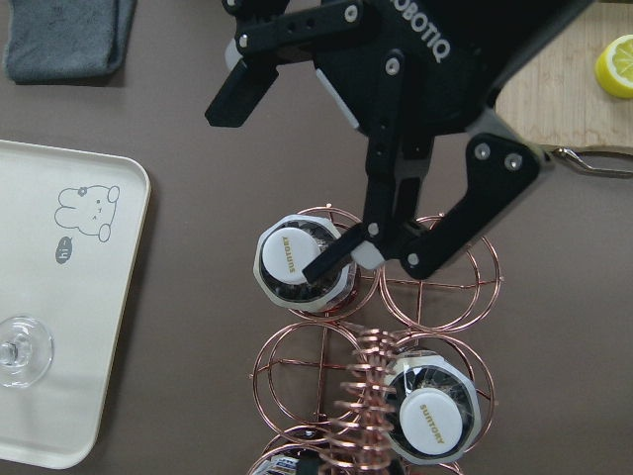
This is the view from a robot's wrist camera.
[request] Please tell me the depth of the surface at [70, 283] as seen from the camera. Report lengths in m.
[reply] 0.462
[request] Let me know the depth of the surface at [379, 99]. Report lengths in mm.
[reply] 164
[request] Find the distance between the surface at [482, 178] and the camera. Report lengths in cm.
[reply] 15.2
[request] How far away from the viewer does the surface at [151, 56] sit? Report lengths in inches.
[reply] 19.7
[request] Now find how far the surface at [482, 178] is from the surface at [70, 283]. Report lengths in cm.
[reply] 43.8
